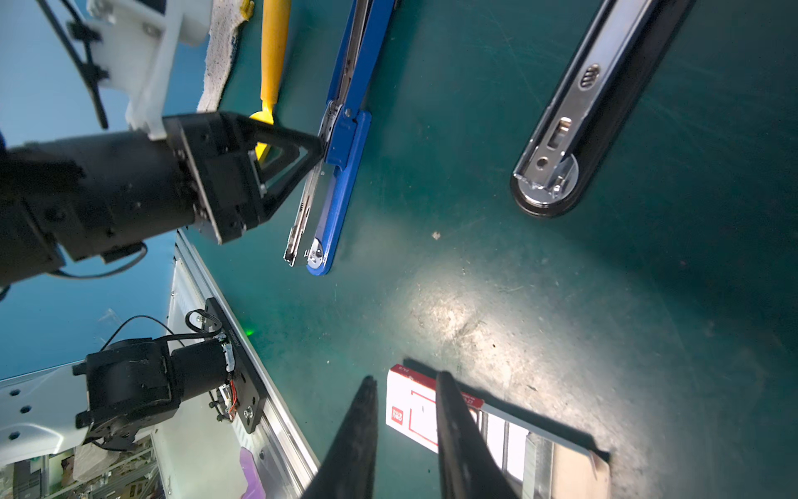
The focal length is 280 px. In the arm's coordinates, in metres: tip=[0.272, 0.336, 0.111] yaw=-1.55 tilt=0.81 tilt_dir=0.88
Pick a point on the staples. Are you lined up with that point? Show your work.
Staples: at (540, 468)
Spot straight below the gripper: (497, 320)
Offset right in the image ≈ 0.022 m
Offset up in the image ≈ -0.073 m
Image right, in the arm's axes = (cos(yaw), sin(yaw)) = (cos(-1.55), sin(-1.55)) = (0.021, -1.000)
Image up, in the arm's axes = (-sin(yaw), cos(yaw)) = (1.000, 0.021)
Move = offset right × image right + offset up × image up = 0.022 × (0.021, -1.000) + (-0.073) × (1.000, 0.021) = (-0.073, -0.024) m
Goal = tip + move = (0.272, 0.336) + (-0.073, -0.024) = (0.199, 0.312) m
Length of the move = √((-0.073)² + (-0.024)²) = 0.077 m
Lined up (within 0.02 m)? 0.077 ≥ 0.02, so no
